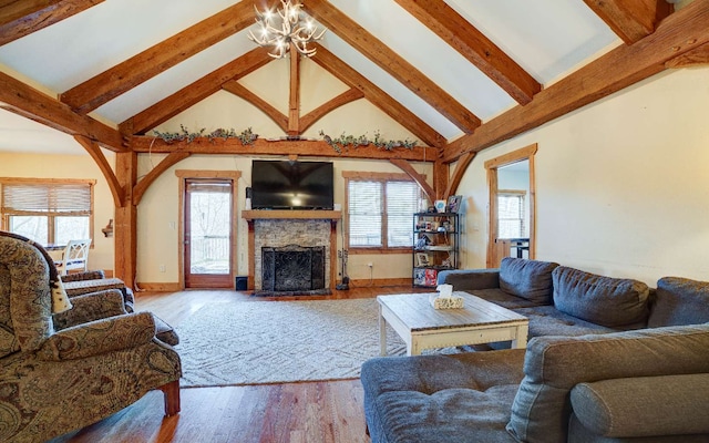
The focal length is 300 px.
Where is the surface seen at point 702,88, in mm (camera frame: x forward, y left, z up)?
(2131, -2458, 942)

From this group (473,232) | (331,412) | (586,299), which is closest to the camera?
(331,412)

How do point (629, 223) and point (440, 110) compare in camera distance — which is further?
point (440, 110)

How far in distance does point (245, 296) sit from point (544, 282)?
14.0 feet

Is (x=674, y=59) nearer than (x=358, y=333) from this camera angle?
Yes

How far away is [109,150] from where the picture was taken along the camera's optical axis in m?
5.04

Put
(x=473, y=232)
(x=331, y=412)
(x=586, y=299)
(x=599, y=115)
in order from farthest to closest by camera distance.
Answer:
1. (x=473, y=232)
2. (x=599, y=115)
3. (x=586, y=299)
4. (x=331, y=412)

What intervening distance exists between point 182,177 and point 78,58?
2280mm

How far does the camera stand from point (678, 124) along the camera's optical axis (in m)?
2.27

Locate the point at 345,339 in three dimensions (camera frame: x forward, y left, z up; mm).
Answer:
(3160, 99, -1234)

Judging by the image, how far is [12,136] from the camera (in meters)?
4.98

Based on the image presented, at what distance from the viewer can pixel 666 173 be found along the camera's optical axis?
2.34 metres

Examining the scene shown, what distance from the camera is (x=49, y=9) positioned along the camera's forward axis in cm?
256

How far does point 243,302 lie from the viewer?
4.55m

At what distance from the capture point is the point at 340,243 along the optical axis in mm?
5746

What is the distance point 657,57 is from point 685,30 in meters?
0.20

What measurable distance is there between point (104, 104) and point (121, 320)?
3967 millimetres

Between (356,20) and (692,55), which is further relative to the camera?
(356,20)

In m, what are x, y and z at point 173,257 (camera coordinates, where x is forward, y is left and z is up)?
(5.41, 3.24, -0.64)

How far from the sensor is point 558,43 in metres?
2.92

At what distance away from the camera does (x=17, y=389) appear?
1.48 metres

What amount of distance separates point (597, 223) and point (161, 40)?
5.41 meters

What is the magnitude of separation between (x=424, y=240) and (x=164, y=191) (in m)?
4.79
